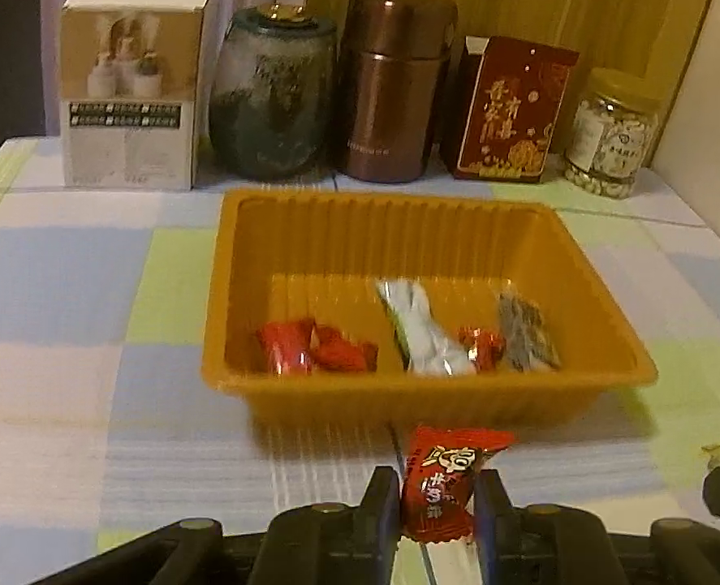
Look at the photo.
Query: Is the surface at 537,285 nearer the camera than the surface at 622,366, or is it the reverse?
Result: The surface at 622,366.
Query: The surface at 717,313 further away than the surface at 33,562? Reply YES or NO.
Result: YES.
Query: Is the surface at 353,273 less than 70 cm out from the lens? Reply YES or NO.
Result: YES.
